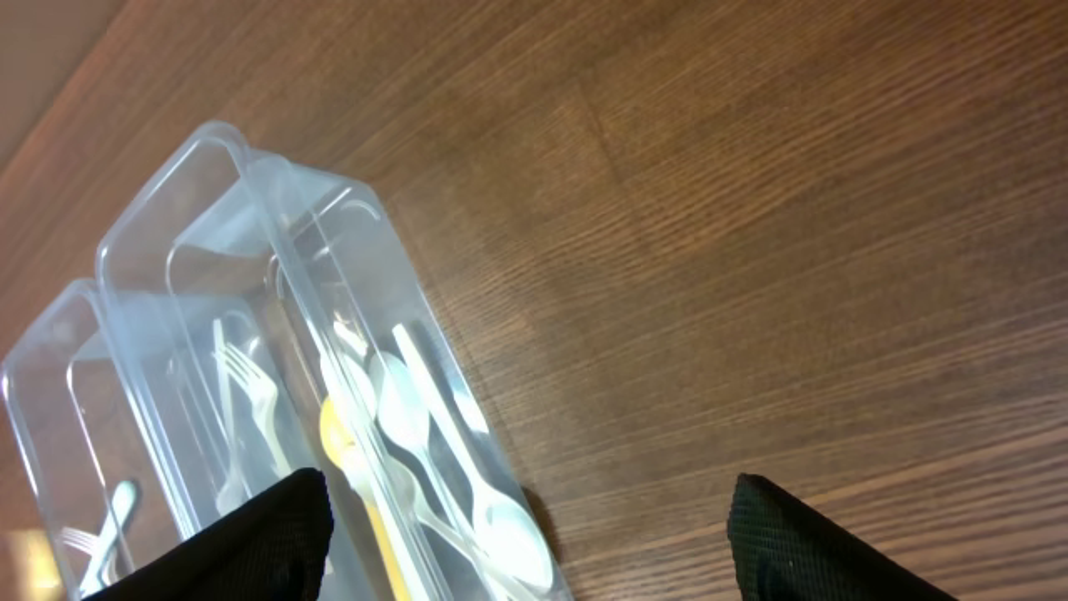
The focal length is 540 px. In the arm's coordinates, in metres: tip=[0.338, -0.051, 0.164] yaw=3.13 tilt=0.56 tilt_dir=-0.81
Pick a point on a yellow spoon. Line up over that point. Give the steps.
Yellow spoon: pixel (339, 444)
Where the gripper would land: (679, 358)
Offset right in the image ≈ -0.207 m
Offset up in the image ≈ -0.067 m
Image right, in the arm's axes = (cos(yaw), sin(yaw)) = (cos(3.13), sin(3.13)) = (-1.000, 0.012)
Image up, in the arm's axes = (-sin(yaw), cos(yaw)) = (-0.012, -1.000)
Move = offset right * image right + offset up * image up = -0.207 * (-1.000, 0.012) + (-0.067) * (-0.012, -1.000) = (0.208, 0.065) m
Target = tip + move = (0.338, -0.051) + (0.208, 0.065) = (0.546, 0.014) m
Length of the move = sqrt(0.208^2 + 0.065^2) = 0.218 m
Lined up to begin with (within 0.02 m)? 0.218 >= 0.02, so no
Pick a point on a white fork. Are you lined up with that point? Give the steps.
White fork: pixel (254, 381)
Where the gripper would land: (679, 358)
Offset right in the image ≈ -0.290 m
Offset up in the image ≈ -0.035 m
Image right, in the arm's axes = (cos(yaw), sin(yaw)) = (cos(3.13), sin(3.13)) = (-1.000, 0.012)
Image up, in the arm's axes = (-sin(yaw), cos(yaw)) = (-0.012, -1.000)
Move = offset right * image right + offset up * image up = -0.290 * (-1.000, 0.012) + (-0.035) * (-0.012, -1.000) = (0.290, 0.032) m
Target = tip + move = (0.338, -0.051) + (0.290, 0.032) = (0.628, -0.019) m
Length of the move = sqrt(0.290^2 + 0.032^2) = 0.292 m
Lined up (within 0.02 m)? 0.292 >= 0.02, so no
